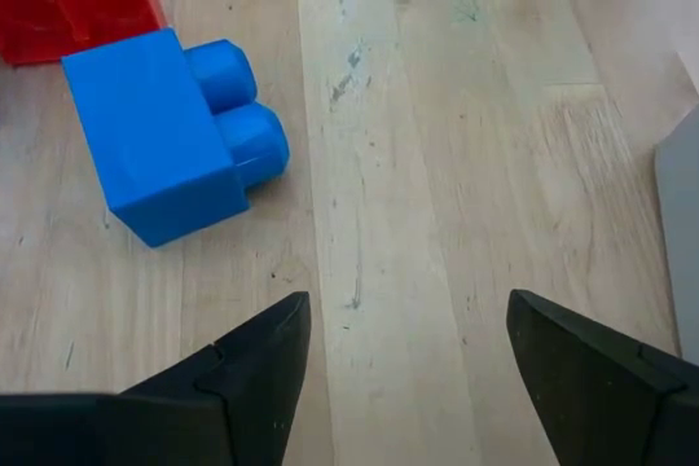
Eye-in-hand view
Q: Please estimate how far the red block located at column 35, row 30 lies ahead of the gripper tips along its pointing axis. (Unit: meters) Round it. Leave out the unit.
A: 0.08
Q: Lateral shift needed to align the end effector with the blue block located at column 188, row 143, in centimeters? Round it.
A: left 7
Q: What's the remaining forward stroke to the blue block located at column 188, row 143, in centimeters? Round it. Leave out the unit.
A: 4
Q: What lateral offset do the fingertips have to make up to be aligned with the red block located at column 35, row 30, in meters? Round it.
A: left 0.14
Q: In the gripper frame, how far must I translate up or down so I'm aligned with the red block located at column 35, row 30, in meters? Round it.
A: up 0.07
